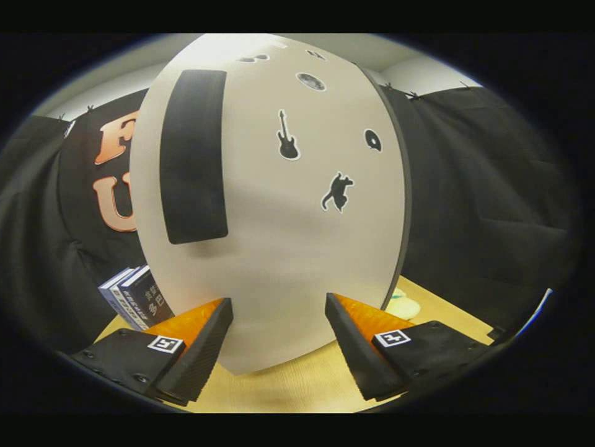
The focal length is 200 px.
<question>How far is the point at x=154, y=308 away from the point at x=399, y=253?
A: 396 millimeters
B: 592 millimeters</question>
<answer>B: 592 millimeters</answer>
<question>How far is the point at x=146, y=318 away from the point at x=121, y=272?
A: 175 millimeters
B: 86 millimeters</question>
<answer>A: 175 millimeters</answer>
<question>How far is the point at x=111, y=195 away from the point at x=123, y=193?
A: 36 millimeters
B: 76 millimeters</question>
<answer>B: 76 millimeters</answer>
